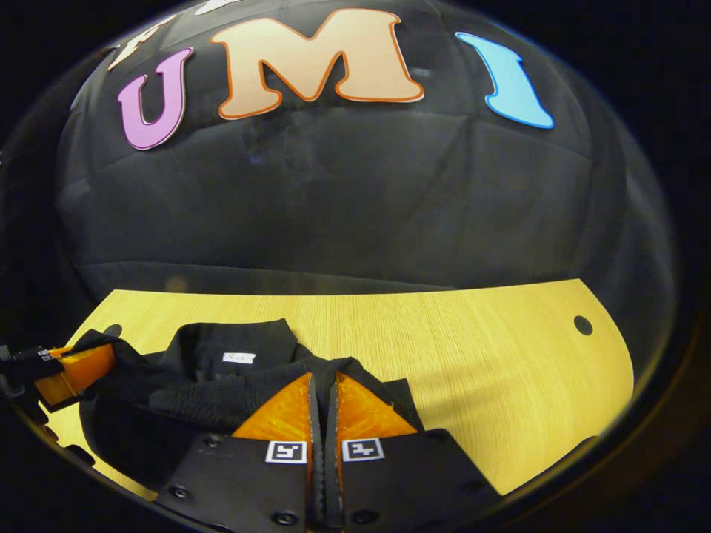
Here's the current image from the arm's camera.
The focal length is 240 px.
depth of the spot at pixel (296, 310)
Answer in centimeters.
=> The depth is 32.1 cm.
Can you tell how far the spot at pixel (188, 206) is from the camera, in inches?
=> I'd say 15.6 in.
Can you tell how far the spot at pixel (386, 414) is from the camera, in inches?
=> About 3.4 in.
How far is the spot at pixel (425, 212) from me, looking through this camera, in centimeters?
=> I'd estimate 40.1 cm.
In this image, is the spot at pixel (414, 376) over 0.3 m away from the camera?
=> No
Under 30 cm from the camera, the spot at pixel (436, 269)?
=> No
